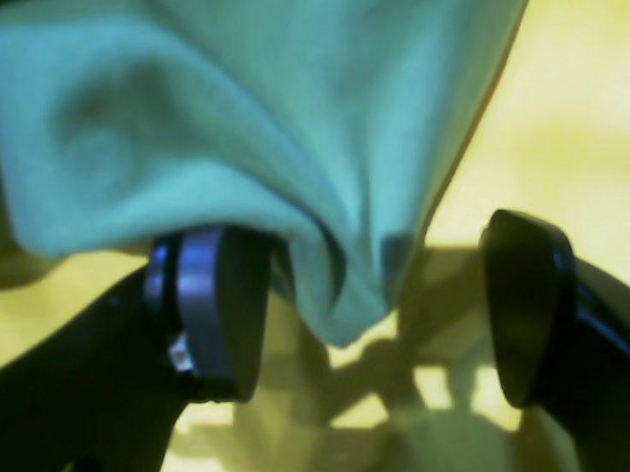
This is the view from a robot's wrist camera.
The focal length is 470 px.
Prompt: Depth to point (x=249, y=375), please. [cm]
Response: About 9.6 cm.

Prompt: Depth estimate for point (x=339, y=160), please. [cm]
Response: Around 11.6 cm.

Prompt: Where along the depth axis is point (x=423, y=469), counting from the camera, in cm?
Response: Roughly 15.5 cm from the viewpoint.

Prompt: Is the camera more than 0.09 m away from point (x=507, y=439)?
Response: yes

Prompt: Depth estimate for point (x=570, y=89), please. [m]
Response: Roughly 0.137 m from the viewpoint.

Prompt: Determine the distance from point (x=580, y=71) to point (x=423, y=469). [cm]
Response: Looks like 13.9 cm.

